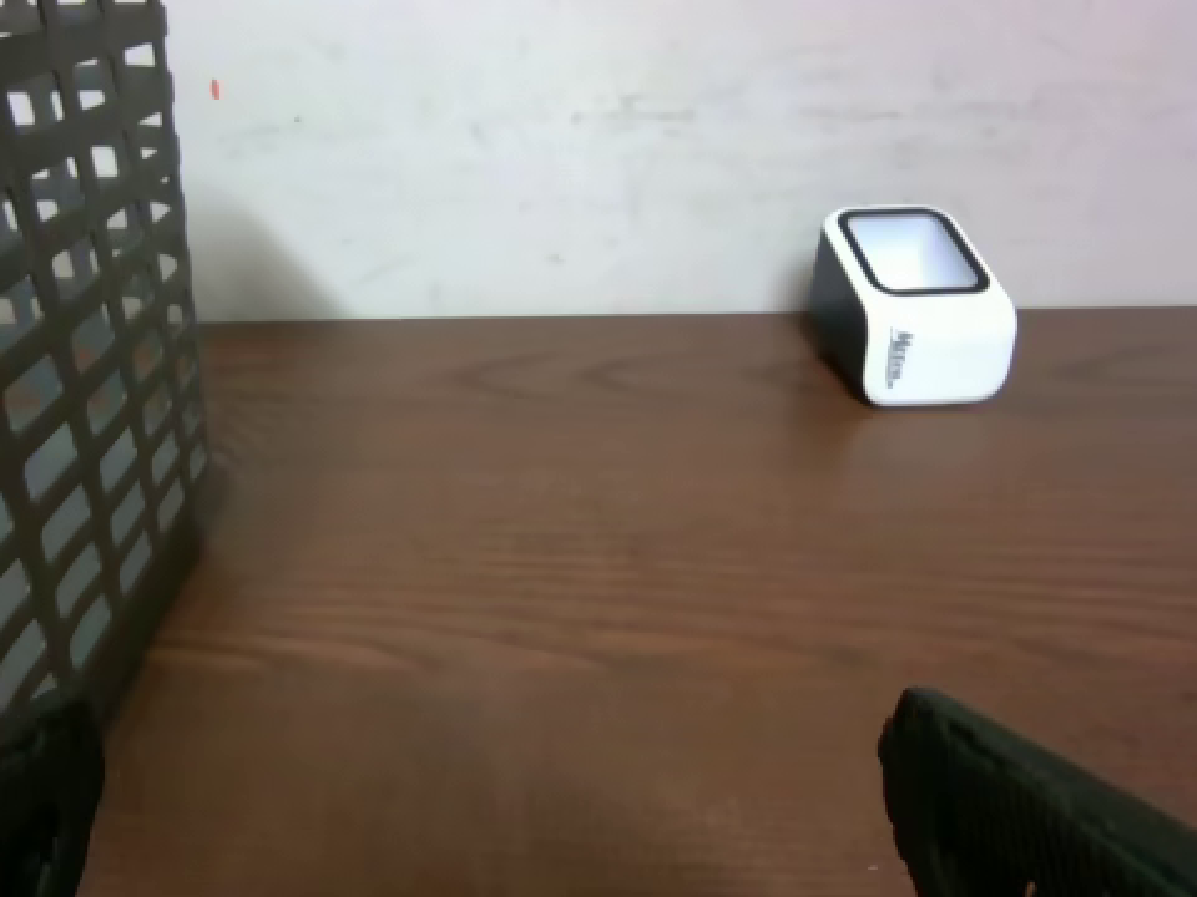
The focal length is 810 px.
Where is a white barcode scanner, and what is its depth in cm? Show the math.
Pixel: (913, 312)
Edges: (811, 306), (1011, 306)
Span in the image = 1011 − 811 = 200 px
Physical span ≈ 11.6 cm
Distance from the camera = focal length × physical span / span in the image = 810 × 11.6 / 200 = 47.0 cm
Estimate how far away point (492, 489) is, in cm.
42.8
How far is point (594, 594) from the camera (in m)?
0.358
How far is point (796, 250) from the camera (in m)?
0.583
